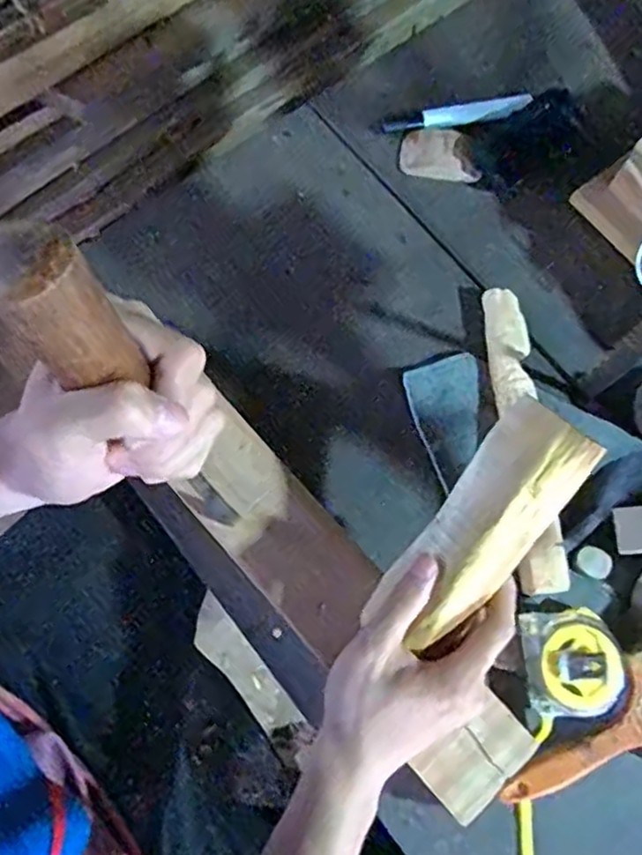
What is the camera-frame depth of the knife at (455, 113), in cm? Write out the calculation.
Opposite edges: (379, 127), (529, 104)
Real span parallel to the image plane ≈ 13.4 cm
Apparent span = √((529 - 379)² + (127 - 104)²) = 152 px
Focal length ≈ 670 px
Depth = focal length × real span / apparent span = 670 × 13.4 / 152 = 59.1 cm
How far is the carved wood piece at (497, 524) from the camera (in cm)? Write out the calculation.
Opposite edges: (568, 422), (405, 645)
Real span parallel to the image plane ≈ 16.1 cm
Apparent span = √((568 - 405)² + (645 - 422)²) = 276 px
Depth = focal length × real span / apparent span = 670 × 16.1 / 276 = 39.1 cm
